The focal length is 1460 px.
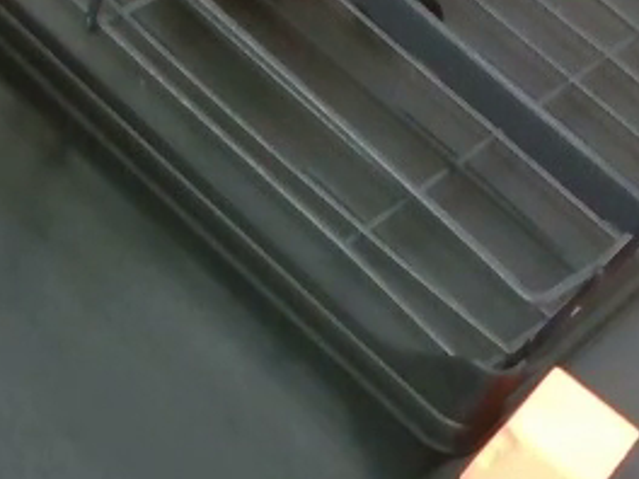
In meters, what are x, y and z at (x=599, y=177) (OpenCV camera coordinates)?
(0.076, -0.016, 0.421)

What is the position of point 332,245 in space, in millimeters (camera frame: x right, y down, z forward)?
(5, 2, 530)

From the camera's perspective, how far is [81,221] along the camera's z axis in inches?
20.15

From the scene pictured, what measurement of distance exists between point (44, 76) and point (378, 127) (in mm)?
135

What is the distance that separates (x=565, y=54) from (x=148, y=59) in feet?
0.671

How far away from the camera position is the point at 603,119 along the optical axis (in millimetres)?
655

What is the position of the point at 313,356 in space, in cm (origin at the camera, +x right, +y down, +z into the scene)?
(-0.2, 4.1, 51.3)

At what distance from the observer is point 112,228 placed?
0.516 metres

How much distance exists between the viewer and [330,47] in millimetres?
617

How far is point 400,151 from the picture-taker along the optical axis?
594 millimetres

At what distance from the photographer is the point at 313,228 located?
532 millimetres

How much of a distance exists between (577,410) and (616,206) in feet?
0.324

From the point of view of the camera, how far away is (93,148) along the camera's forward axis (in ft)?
1.759

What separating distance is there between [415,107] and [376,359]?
0.461 ft

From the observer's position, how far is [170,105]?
55.0 centimetres

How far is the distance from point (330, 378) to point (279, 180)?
8.2 centimetres

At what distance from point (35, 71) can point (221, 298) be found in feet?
0.380

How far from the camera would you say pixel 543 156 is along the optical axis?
431 mm
